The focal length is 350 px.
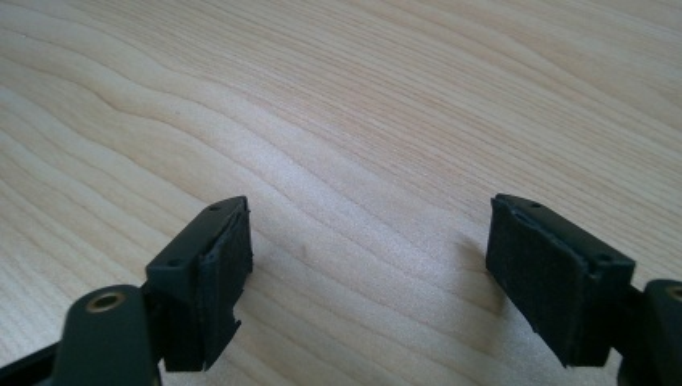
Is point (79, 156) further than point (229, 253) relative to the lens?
Yes

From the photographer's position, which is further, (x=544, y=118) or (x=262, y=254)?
(x=544, y=118)

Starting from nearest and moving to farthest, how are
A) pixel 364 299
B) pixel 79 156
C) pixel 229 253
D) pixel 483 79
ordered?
pixel 229 253 < pixel 364 299 < pixel 79 156 < pixel 483 79

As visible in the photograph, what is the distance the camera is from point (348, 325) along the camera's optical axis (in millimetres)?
97

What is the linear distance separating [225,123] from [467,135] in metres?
0.090

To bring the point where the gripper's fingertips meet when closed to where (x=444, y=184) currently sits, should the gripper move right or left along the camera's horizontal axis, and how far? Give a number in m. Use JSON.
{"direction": "right", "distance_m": 0.027}

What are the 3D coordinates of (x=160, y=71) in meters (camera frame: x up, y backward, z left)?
(0.051, -0.146, 0.076)

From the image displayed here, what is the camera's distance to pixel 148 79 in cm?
14.4

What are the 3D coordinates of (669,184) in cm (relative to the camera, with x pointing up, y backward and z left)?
(0.3, -12.0, -11.4)

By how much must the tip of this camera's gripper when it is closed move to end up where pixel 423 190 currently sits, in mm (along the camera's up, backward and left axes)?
(7, -6, -19)

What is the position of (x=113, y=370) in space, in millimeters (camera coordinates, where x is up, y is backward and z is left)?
(-23, -45, 29)

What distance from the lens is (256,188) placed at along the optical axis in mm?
118

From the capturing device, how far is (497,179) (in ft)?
0.394

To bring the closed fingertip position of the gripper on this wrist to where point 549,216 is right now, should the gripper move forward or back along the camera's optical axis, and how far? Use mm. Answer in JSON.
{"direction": "back", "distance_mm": 37}

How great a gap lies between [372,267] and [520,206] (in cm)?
4.4

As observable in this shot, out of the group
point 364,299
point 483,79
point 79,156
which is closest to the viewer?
point 364,299

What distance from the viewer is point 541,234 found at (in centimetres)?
7.0

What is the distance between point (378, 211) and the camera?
4.48 inches

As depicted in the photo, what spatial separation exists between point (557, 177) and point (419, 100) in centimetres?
5.7

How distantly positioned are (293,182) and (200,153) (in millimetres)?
36

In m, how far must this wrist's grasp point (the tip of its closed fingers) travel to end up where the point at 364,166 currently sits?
0.019

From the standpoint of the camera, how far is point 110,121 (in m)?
0.132

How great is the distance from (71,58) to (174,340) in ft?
0.491

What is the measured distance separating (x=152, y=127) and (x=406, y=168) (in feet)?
0.313

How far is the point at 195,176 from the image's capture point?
120mm

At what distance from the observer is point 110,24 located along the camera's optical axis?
6.36 inches
